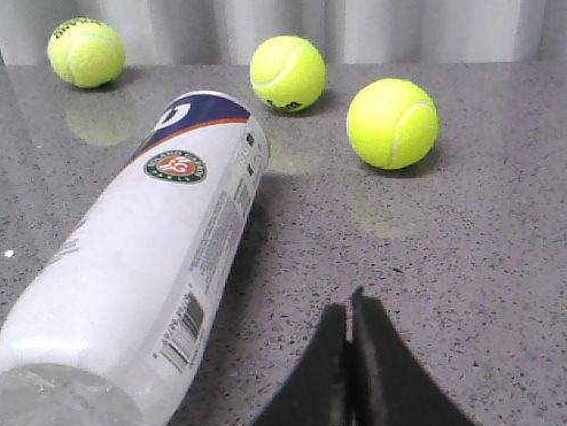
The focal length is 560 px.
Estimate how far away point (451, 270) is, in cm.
32.7
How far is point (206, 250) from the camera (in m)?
0.26
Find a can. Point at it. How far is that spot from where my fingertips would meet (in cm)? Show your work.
Where the fingertips would meet: at (357, 344), depth ~ 11.7 cm
Can: at (98, 354), depth ~ 19.3 cm
Forward = object depth - fingertip depth = 19.3 - 11.7 = 7.6 cm
Right of the fingertips ~ -8.6 cm
Down from the fingertips ~ 2.4 cm
Total distance = sqrt(forward**2 + right**2 + down**2) = sqrt(7.6**2 + (-8.6)**2 + 2.4**2) = 11.7 cm
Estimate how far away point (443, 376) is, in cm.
26.3
